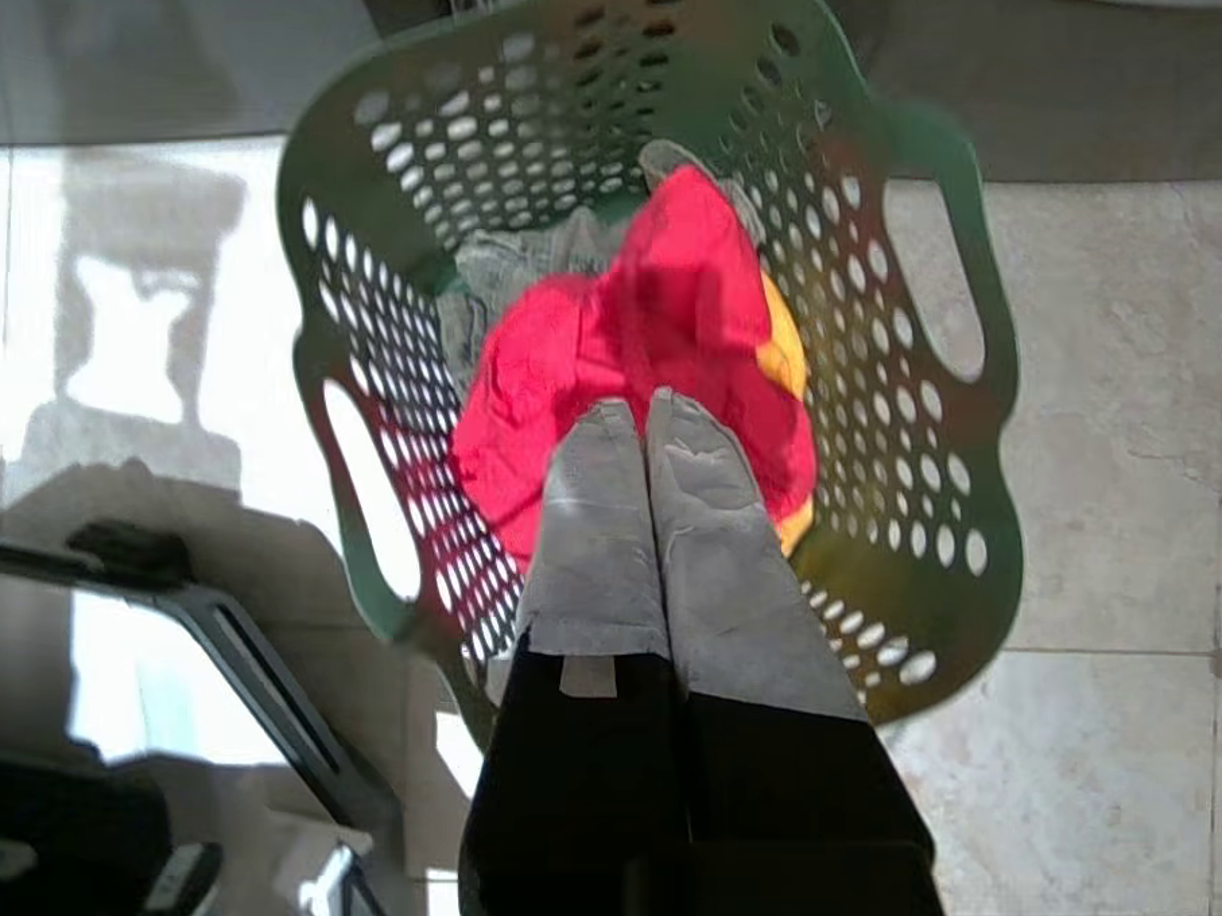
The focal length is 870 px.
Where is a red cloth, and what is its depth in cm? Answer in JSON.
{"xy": [628, 332], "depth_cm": 50.5}
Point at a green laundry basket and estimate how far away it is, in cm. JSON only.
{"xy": [478, 134], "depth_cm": 51.6}
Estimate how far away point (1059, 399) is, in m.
0.743
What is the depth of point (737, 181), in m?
0.579
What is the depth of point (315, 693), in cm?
72.3
